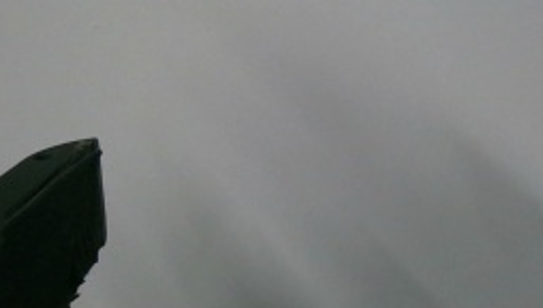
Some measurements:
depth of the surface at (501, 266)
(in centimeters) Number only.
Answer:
12.9
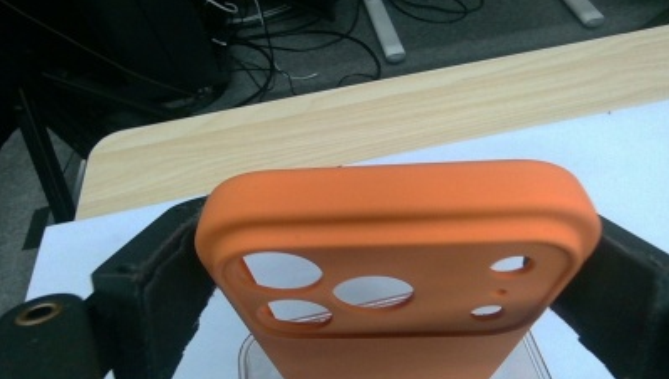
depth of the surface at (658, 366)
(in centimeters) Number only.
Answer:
6.2
